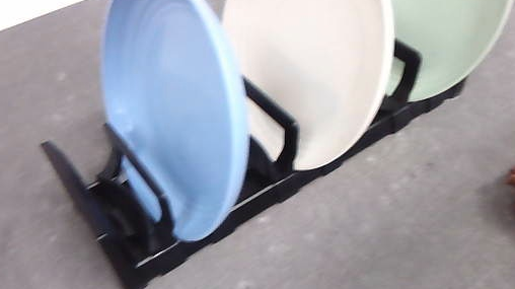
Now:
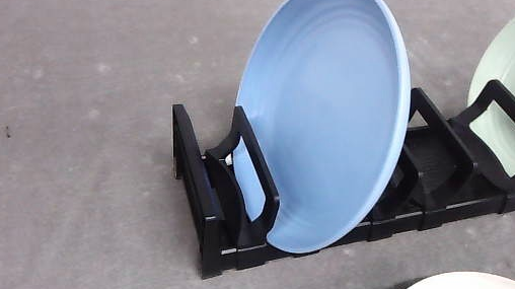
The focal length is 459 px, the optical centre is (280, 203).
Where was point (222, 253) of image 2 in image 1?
[138, 265]
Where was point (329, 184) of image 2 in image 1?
[211, 164]
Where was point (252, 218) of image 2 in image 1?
[156, 222]
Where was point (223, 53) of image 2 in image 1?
[93, 78]
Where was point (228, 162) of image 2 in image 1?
[122, 179]
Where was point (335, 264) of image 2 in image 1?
[253, 235]
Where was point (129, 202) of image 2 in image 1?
[38, 252]
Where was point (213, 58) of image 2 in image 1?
[85, 86]
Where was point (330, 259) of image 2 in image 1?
[248, 231]
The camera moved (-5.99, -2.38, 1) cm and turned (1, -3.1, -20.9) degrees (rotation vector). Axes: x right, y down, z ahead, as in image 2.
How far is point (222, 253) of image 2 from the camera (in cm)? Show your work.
Match in image 1: (138, 265)
Lens distortion: small
Corrected for the turn = (138, 265) rotated by (-1, 3.1, 20.9) degrees = (150, 222)
Disparity in x = 150 - 222 = -72 px
Pixels from centre = 150 - 280 = -130 px
Depth = (focal length * move right - pixels from centre * move ahead) / disparity = (459 * (-5.99) - (-130) * 1) / (-72) = (-2749.41 - (-130)) / (-72) = -2619.41 / (-72) = 36.4 cm
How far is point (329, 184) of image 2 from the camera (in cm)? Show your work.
Match in image 1: (211, 164)
Lens distortion: small
Corrected for the turn = (211, 164) rotated by (-1, 3.1, 20.9) degrees = (253, 155)
Disparity in x = 253 - 329 = -76 px
Pixels from centre = 253 - 280 = -27 px
Depth = (focal length * move right - pixels from centre * move ahead) / disparity = (459 * (-5.99) - (-27) * 1) / (-76) = (-2749.41 - (-27)) / (-76) = -2722.41 / (-76) = 35.8 cm
